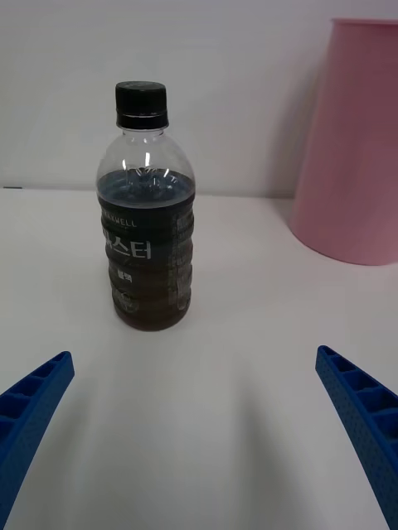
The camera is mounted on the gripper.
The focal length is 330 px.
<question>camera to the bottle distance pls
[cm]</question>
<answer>Somewhere near 20.5 cm.</answer>
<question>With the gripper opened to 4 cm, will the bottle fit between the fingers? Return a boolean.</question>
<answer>False</answer>
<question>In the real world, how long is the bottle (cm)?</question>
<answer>Roughly 18.4 cm.</answer>
